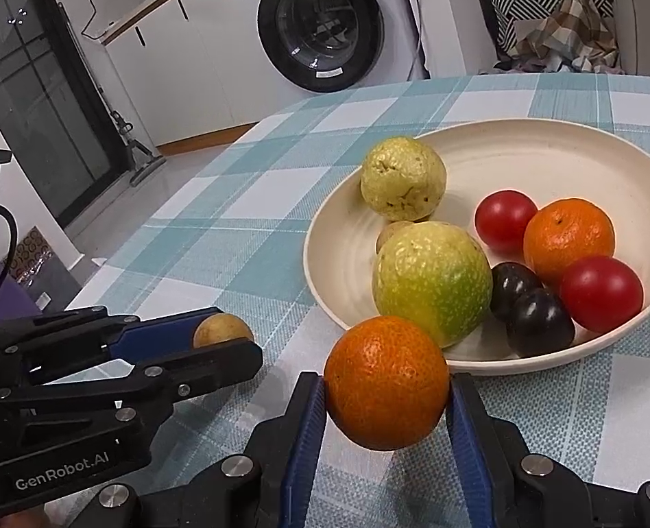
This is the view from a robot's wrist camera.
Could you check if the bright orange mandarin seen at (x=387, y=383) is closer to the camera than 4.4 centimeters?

No

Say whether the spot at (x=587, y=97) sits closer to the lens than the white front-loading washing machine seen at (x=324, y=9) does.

Yes

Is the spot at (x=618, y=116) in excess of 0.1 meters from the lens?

Yes

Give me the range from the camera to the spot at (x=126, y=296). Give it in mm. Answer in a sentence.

Looking through the camera, the spot at (x=126, y=296) is about 321 millimeters away.

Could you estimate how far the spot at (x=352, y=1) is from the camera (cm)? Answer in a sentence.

Seen from the camera, the spot at (x=352, y=1) lies at a depth of 112.7 centimeters.

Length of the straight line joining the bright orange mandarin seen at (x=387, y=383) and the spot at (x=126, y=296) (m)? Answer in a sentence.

The bright orange mandarin seen at (x=387, y=383) and the spot at (x=126, y=296) sit about 0.282 meters from each other.

